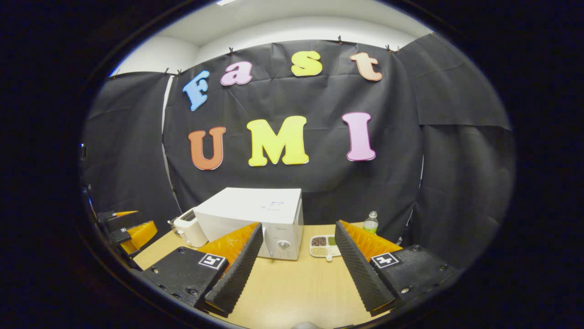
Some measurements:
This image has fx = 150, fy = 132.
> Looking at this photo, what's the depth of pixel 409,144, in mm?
approximately 679mm
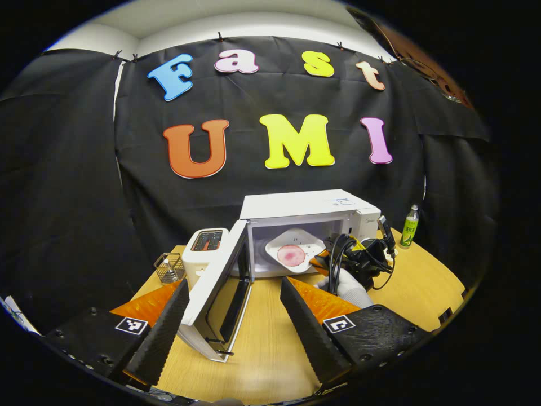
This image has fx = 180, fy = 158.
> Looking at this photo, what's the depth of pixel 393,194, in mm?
approximately 873mm
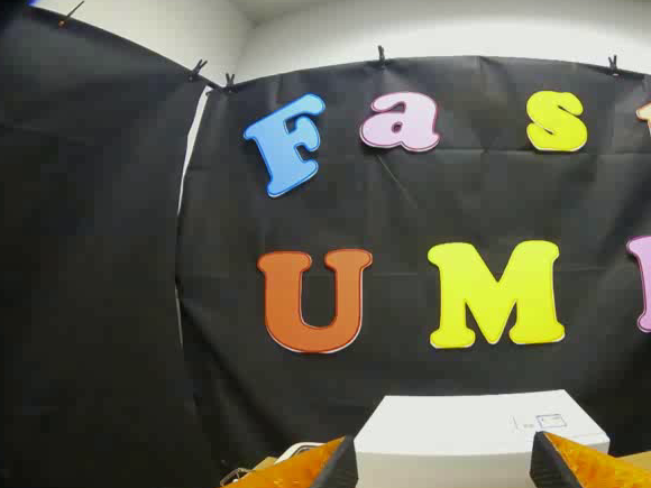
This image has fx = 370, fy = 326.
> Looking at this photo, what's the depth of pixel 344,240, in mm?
approximately 929mm
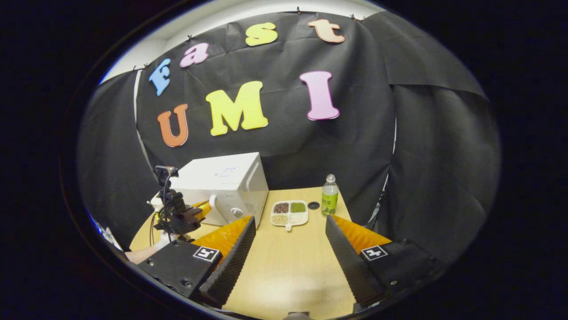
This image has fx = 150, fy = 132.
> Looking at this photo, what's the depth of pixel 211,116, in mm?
approximately 709mm
